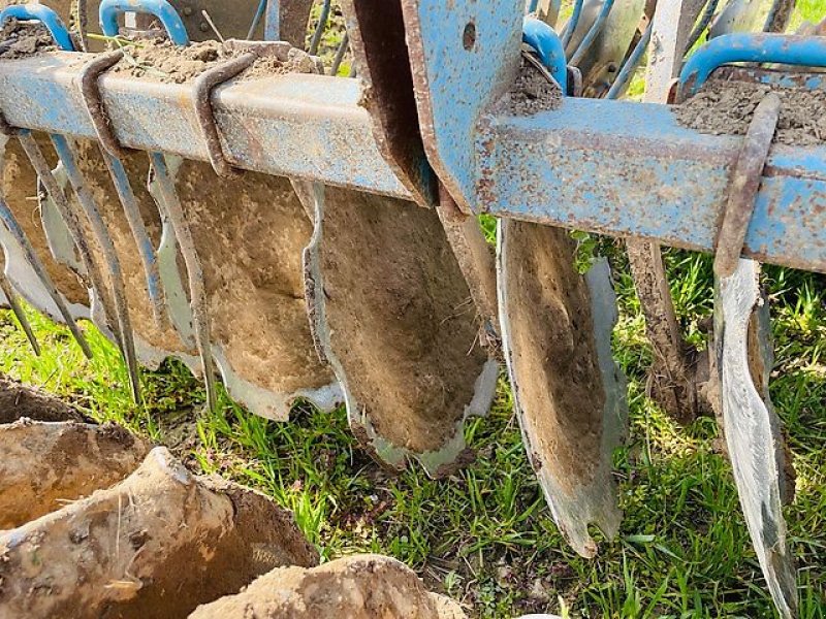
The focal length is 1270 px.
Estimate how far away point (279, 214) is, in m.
1.449
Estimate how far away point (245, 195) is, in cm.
144.4
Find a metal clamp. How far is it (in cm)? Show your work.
Location: (745, 186)
Edges: (721, 277), (772, 93)
Size in pixels = √((772 - 721)² + (277 - 93)²) = 191 px
Real size ≈ 13.9 cm
Depth = focal length × real size / size in pixels = 1270 × 13.9 / 191 = 92.4 cm
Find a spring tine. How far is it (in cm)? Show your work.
Location: (107, 260)
Edges: (62, 136), (138, 400)
Size in pixels = √((138 - 62)² + (400 - 136)²) = 275 px
Real size ≈ 31.1 cm
Depth = focal length × real size / size in pixels = 1270 × 31.1 / 275 = 143.6 cm
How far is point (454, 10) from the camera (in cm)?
92.2
